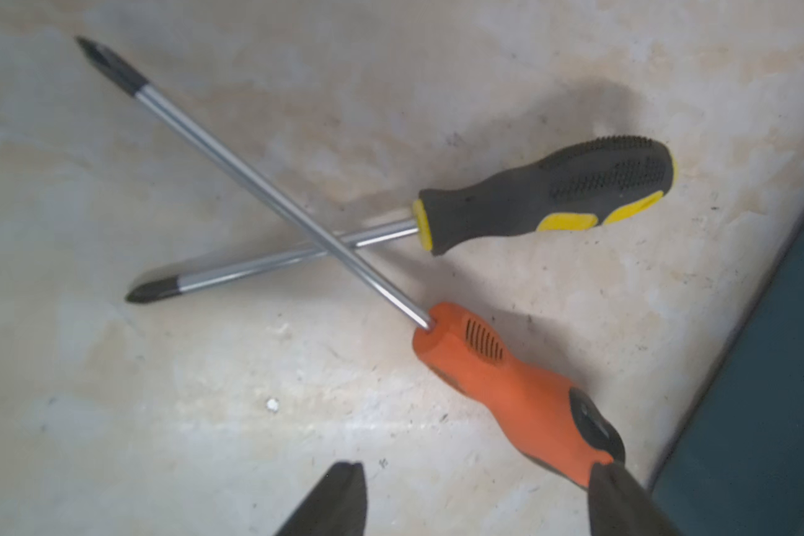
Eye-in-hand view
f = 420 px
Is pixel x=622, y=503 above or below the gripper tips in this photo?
Below.
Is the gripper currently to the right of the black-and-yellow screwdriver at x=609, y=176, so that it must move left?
No.
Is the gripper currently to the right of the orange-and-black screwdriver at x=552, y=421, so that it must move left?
No.
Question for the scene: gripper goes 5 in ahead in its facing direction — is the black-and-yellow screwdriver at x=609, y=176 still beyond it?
No.
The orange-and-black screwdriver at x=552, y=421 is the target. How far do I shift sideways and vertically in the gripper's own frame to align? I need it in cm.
Right: 2.9 cm and down: 2.3 cm.
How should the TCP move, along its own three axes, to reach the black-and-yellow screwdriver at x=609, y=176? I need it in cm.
Right: 4.2 cm, up: 4.8 cm and forward: 5.2 cm.
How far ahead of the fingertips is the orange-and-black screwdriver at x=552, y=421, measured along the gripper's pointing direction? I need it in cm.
3.3 cm.
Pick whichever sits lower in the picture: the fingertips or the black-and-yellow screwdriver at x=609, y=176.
The fingertips.
